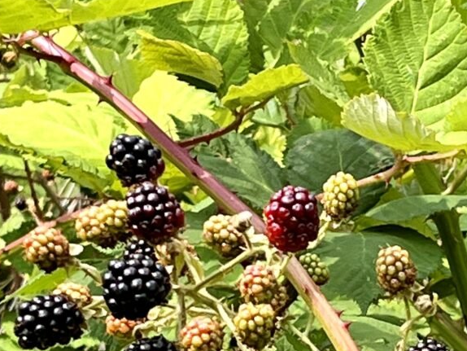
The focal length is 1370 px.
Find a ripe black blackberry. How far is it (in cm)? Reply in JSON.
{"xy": [48, 322], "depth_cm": 40.4}
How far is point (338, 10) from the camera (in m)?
0.54
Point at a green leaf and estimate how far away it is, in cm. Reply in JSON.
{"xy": [45, 9], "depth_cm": 43.9}
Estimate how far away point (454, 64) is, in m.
0.48
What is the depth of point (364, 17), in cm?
53.1
